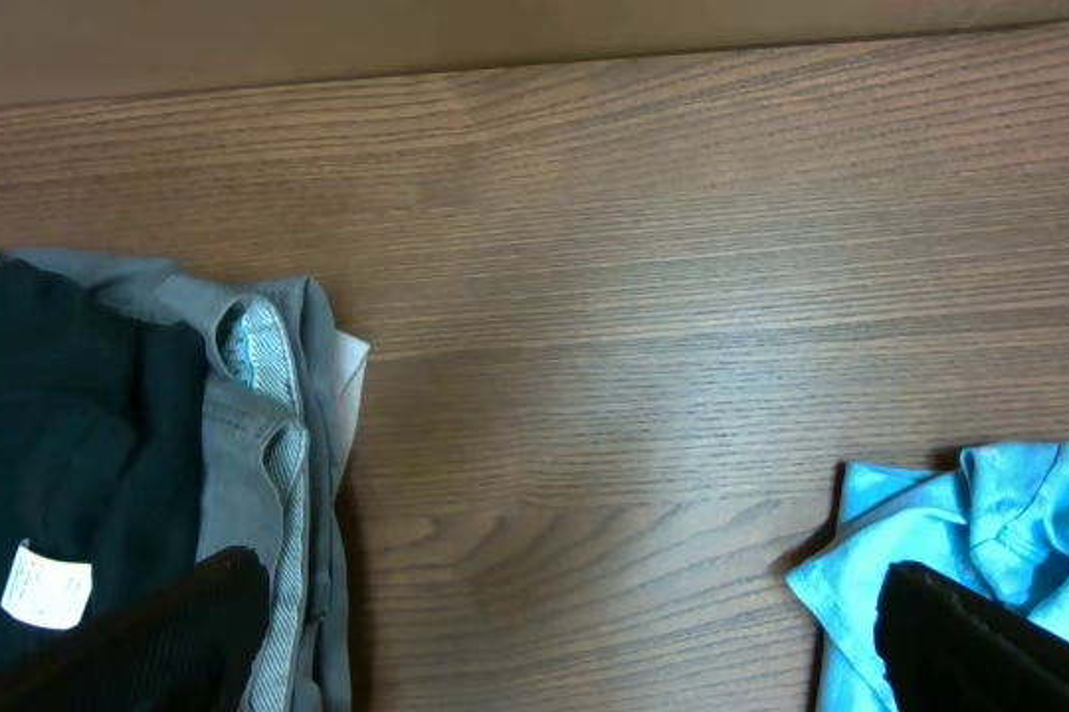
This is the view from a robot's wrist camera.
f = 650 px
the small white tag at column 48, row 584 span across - 32 mm.
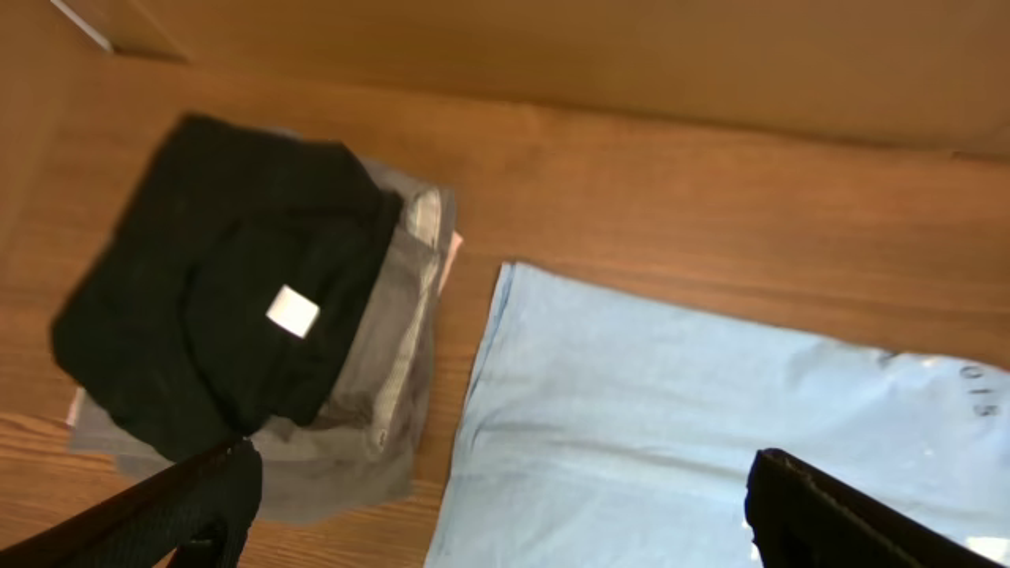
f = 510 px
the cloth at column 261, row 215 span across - 196 mm.
